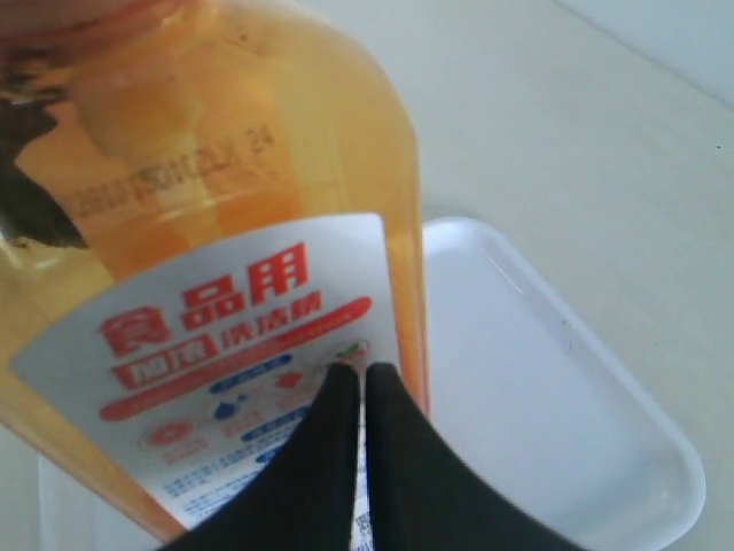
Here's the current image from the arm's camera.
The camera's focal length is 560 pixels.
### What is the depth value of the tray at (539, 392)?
26.3 cm

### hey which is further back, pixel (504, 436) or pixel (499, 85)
Pixel (499, 85)

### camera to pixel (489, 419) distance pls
25.6 cm

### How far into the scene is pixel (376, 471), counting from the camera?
8.6 cm

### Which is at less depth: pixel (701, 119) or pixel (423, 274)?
Pixel (423, 274)

